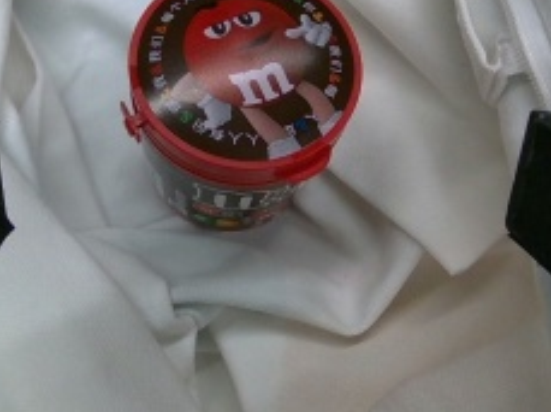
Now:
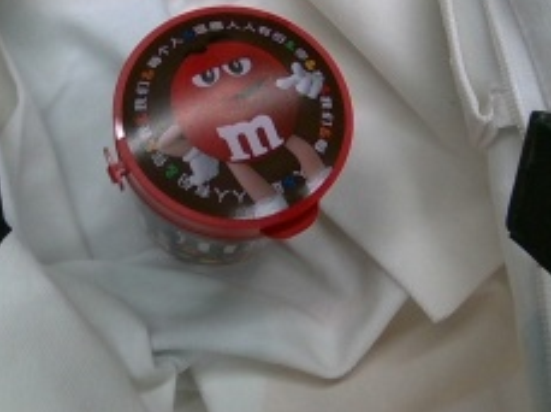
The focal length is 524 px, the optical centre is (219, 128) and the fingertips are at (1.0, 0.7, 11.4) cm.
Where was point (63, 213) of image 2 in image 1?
[83, 185]
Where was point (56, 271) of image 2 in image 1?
[81, 235]
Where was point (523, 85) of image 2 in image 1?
[529, 32]
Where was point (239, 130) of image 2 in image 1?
[250, 77]
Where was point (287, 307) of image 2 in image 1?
[305, 269]
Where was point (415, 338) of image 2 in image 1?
[433, 299]
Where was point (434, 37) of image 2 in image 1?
[440, 0]
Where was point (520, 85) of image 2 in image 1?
[527, 32]
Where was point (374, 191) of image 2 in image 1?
[387, 155]
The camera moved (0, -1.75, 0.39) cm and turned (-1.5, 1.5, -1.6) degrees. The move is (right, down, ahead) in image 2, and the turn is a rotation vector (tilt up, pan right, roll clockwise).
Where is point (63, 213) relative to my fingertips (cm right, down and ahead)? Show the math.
Match in image 1: (83, 185)
Lens distortion: small
Corrected for the turn = (83, 185) rotated by (1.5, -1.5, 1.6) degrees = (67, 167)
Parallax in y = 167 - 213 = -46 px
Pixels from centre = 167 - 128 = 39 px
Depth = (focal length * move down - pixels from centre * move ahead) / parallax = (524 * (-1.75) - 39 * 0.39) / (-46) = (-917 - 15.21) / (-46) = -932.21 / (-46) = 20.3 cm
Right of the camera = (x - centre x) * depth / focal length = (63 - 219) * 20.3 / 524 = -6.0 cm
Down from the camera = (y - centre y) * depth / focal length = (213 - 128) * 20.3 / 524 = 3.3 cm
From the fingertips = (right, down, depth) - fingertips = (-6.0, 3.3, 20.3) - (1.0, 0.7, 11.4) = (-7.0, 2.6, 8.9) cm
If I closed now, would that point be between the fingertips? no
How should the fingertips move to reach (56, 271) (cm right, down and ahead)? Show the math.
Match in image 1: (81, 235)
Lens distortion: small
Corrected for the turn = (81, 235) rotated by (1.5, -1.5, 1.6) degrees = (64, 217)
Parallax in y = 217 - 271 = -54 px
Pixels from centre = 217 - 128 = 89 px
Depth = (focal length * move down - pixels from centre * move ahead) / parallax = (524 * (-1.75) - 89 * 0.39) / (-54) = (-917 - 34.71) / (-54) = -951.71 / (-54) = 17.6 cm
Right of the camera = (x - centre x) * depth / focal length = (56 - 219) * 17.6 / 524 = -5.5 cm
Down from the camera = (y - centre y) * depth / focal length = (271 - 128) * 17.6 / 524 = 4.8 cm
From the fingertips = (right, down, depth) - fingertips = (-5.5, 4.8, 17.6) - (1.0, 0.7, 11.4) = (-6.5, 4.1, 6.2) cm
If I closed now, would that point be between the fingertips? no
